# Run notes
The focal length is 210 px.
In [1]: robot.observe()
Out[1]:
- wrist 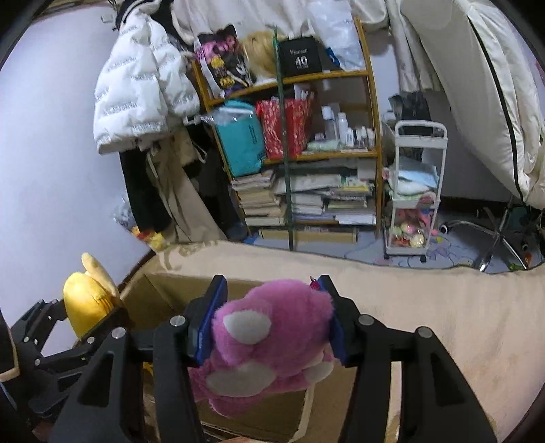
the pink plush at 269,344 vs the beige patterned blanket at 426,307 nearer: the pink plush
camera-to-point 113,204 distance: 0.917 m
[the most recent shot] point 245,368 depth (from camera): 0.073 m
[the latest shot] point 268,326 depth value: 0.073 m
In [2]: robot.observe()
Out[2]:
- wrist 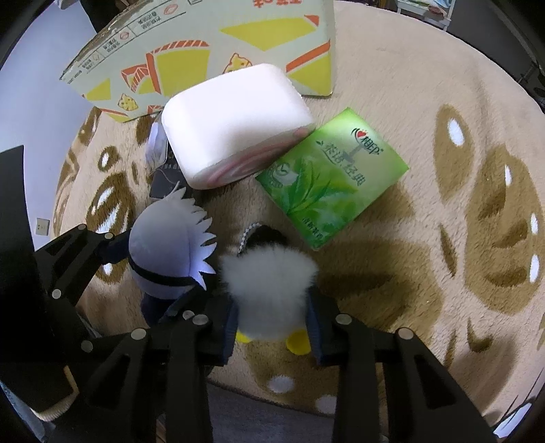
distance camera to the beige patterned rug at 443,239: 0.108 m
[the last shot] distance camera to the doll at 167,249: 0.105 m
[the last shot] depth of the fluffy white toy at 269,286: 0.098 m
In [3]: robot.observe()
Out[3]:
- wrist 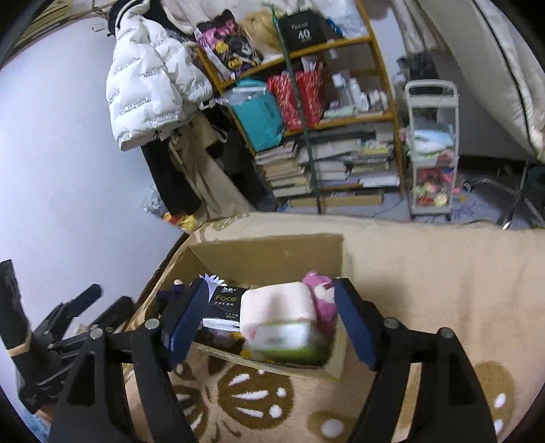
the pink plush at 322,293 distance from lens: 0.223 m
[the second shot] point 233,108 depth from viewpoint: 0.092 m
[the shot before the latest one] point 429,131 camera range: 0.117 m
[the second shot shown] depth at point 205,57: 0.101 m
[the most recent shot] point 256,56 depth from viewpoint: 0.700 m
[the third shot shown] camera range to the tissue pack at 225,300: 0.236 m
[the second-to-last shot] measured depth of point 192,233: 0.109 m
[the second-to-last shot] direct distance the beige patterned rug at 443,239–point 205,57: 0.201 m
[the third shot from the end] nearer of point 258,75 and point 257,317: point 257,317
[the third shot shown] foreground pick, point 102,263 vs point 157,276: point 102,263
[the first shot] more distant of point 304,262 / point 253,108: point 253,108
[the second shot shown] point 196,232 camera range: 0.110 m
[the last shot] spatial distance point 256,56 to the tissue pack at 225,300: 0.952 m
